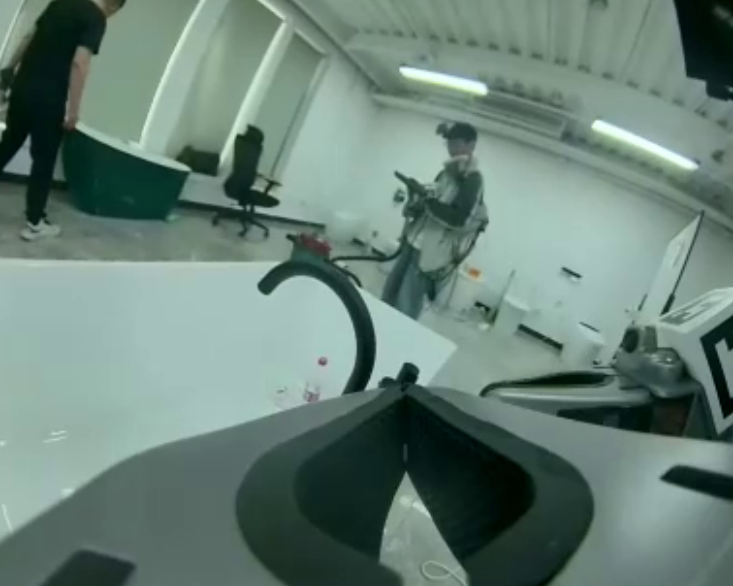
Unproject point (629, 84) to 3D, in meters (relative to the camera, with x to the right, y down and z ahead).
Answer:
(2.556, -1.937, 1.737)

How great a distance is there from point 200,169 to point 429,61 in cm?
311.0

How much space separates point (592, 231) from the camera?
3.41 metres

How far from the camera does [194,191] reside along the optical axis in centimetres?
318.6

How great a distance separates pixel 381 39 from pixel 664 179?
4354 millimetres

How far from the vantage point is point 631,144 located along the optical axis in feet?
8.67

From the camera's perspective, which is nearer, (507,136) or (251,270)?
(251,270)

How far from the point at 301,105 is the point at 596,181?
450.1 centimetres

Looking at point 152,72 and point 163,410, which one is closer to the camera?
point 163,410

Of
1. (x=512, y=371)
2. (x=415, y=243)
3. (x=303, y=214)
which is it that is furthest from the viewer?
(x=303, y=214)

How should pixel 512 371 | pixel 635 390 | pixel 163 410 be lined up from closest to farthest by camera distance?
pixel 635 390 < pixel 163 410 < pixel 512 371

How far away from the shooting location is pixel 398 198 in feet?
15.42

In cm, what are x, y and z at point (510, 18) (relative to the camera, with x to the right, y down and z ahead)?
(130.1, -248.3, 177.1)

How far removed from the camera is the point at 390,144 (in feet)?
15.14

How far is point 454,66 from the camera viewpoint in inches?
117.70

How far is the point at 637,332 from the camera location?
17.2 cm

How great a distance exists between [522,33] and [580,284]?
11.045 feet

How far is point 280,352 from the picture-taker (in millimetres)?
1340

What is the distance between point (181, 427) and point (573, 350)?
163.87 inches

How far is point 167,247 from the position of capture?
7.332ft

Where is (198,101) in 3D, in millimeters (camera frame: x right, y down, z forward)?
(-2006, -2113, 2729)

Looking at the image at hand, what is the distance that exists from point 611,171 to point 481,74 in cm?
220.1

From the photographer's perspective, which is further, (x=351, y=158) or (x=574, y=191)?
(x=351, y=158)
